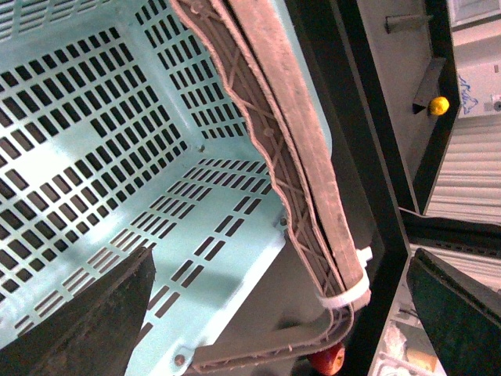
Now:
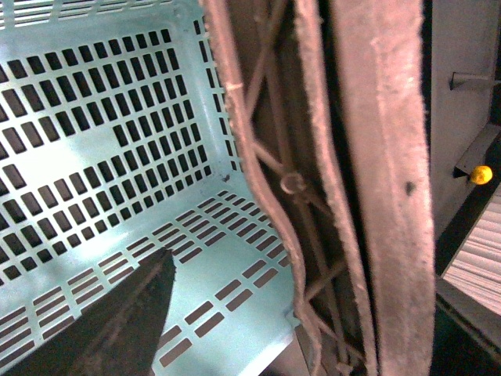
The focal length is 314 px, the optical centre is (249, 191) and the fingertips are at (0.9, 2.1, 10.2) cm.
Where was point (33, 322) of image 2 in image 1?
[67, 296]
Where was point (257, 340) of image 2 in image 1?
[255, 248]
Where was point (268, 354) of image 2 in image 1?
[267, 255]
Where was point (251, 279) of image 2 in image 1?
[241, 211]
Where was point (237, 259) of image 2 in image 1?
[226, 202]
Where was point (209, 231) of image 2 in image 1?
[197, 190]
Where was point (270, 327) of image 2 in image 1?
[264, 236]
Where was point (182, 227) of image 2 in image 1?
[174, 195]
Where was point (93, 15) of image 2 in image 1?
[47, 25]
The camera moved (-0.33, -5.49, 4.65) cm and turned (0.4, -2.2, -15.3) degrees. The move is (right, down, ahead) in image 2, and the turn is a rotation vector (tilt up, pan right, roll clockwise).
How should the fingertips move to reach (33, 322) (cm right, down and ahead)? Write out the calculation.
Same point in image 1: (67, 296)
Lens distortion: small
With the camera's turn undone = (67, 296) rotated by (-0.4, 2.2, 15.3) degrees = (61, 247)
Parallax in y = 247 - 322 = -75 px
Pixels from centre = 247 - 191 = 56 px
Depth = (focal length · move down - pixels from centre · move ahead) / parallax = (314 · (-5.49) - 56 · 4.65) / (-75) = (-1723.86 - 260.4) / (-75) = -1984.26 / (-75) = 26.5 cm
Right of the camera ≈ -18.6 cm
Down from the camera ≈ 11.2 cm
From the fingertips = (right, down, depth) - fingertips = (-18.6, 11.2, 26.5) - (0.9, 2.1, 10.2) = (-19.5, 9.1, 16.3) cm
Is that point where the fingertips would close? no
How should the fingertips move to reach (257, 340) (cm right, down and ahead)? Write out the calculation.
Same point in image 1: (255, 248)
Lens distortion: small
With the camera's turn undone = (255, 248) rotated by (-0.4, 2.2, 15.3) degrees = (251, 251)
Parallax in y = 251 - 340 = -89 px
Pixels from centre = 251 - 191 = 60 px
Depth = (focal length · move down - pixels from centre · move ahead) / parallax = (314 · (-5.49) - 60 · 4.65) / (-89) = (-1723.86 - 279) / (-89) = -2002.86 / (-89) = 22.5 cm
Right of the camera = (x - centre x) · depth / focal length = (257 - 249) · 22.5 / 314 = 0.6 cm
Down from the camera = (y - centre y) · depth / focal length = (340 - 191) · 22.5 / 314 = 10.7 cm
From the fingertips = (right, down, depth) - fingertips = (0.6, 10.7, 22.5) - (0.9, 2.1, 10.2) = (-0.3, 8.6, 12.3) cm
Is that point where the fingertips would close? no
